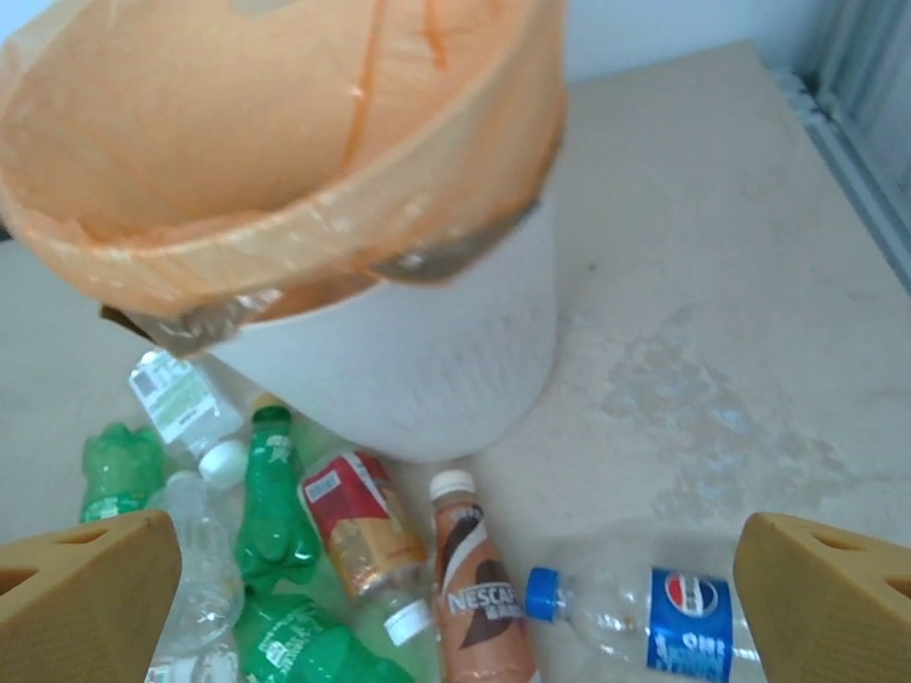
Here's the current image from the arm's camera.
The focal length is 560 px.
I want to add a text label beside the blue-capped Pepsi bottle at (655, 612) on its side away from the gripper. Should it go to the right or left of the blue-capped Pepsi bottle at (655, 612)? right
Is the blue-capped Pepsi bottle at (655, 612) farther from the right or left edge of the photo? left
